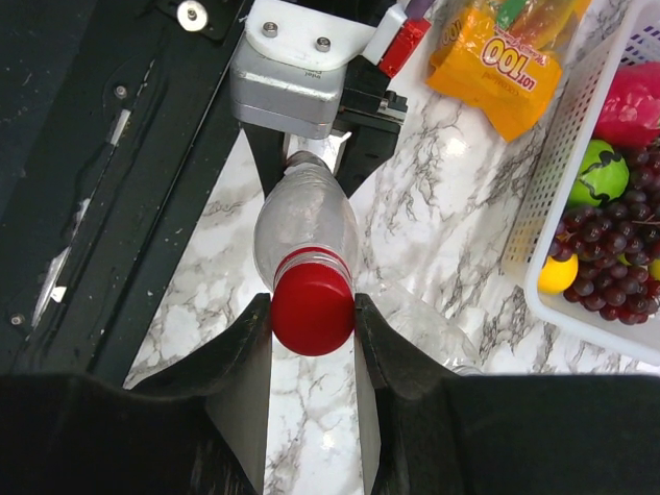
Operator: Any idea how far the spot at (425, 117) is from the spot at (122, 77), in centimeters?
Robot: 31.8 cm
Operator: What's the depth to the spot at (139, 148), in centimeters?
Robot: 40.3 cm
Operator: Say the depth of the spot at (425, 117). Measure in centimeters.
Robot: 46.5 cm
